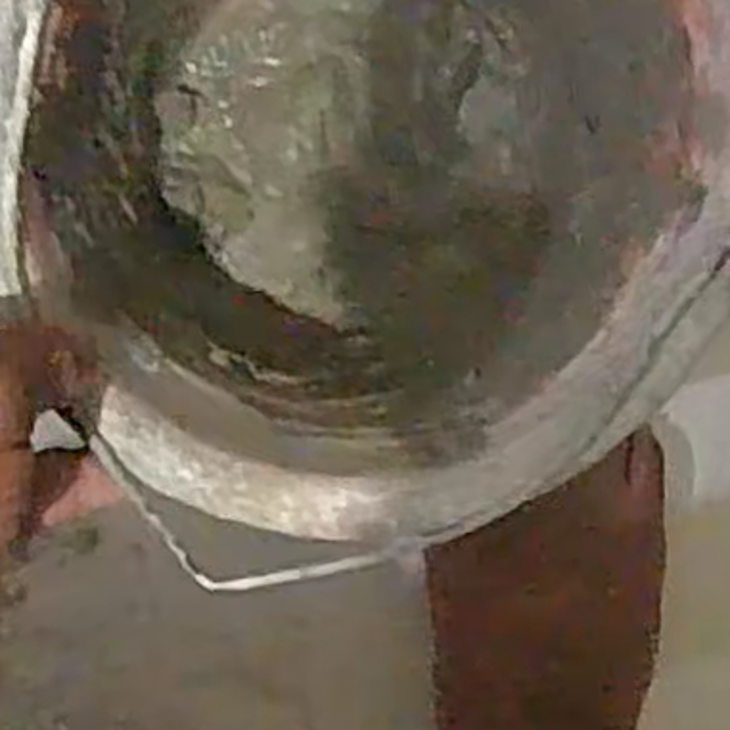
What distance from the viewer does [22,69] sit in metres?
0.36

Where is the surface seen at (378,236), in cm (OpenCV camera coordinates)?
(0.6, -5.4, 52.5)

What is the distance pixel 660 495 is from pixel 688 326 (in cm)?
16.7

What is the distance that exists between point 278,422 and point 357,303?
4.76 inches

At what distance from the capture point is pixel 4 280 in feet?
1.20

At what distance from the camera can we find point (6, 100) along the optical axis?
359 millimetres

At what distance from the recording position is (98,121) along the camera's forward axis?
0.43 metres

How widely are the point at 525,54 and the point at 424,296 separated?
4.19 inches

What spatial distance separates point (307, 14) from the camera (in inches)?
20.23

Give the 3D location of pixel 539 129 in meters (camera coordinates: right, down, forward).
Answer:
(0.070, -0.095, 0.502)

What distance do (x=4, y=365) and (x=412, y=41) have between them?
262 mm

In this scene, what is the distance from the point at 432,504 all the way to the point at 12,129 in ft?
0.53

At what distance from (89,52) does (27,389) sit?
0.15 metres

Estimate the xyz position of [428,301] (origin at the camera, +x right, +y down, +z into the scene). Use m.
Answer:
(0.027, -0.027, 0.526)

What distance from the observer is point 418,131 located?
51.9 cm

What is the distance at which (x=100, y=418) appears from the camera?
14.69 inches

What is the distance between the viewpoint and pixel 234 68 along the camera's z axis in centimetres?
51.5

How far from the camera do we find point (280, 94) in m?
0.52

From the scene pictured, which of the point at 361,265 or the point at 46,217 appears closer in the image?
the point at 46,217
